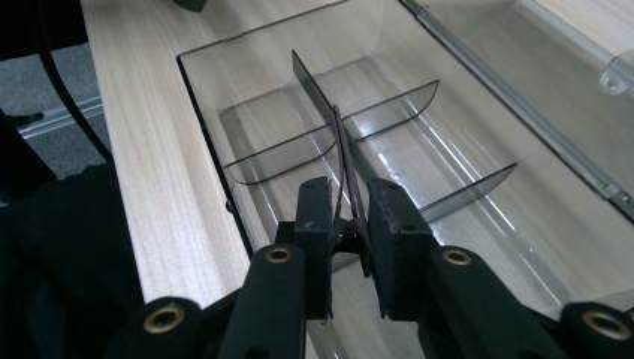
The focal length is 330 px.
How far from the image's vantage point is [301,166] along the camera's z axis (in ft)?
0.59

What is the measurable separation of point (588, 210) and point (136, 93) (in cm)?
26.9

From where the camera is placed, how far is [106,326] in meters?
0.22

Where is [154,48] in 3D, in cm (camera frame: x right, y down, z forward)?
(-11.8, -9.6, 23.6)

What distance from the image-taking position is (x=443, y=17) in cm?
23.7

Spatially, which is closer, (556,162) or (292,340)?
(292,340)

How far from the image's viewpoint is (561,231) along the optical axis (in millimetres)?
155

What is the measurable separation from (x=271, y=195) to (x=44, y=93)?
1343 millimetres

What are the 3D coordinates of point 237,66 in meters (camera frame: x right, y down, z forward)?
(-0.045, -0.063, 0.182)

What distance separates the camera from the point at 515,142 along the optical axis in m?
0.18

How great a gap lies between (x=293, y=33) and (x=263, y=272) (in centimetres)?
15.5

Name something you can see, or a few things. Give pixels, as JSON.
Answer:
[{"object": "thin dark divider strip", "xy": [358, 159]}]

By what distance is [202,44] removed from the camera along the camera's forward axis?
237mm

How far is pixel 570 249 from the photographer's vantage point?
0.15m

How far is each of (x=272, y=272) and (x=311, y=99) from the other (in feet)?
0.50

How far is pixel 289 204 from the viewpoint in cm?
16.7

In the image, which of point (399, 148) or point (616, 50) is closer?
point (399, 148)
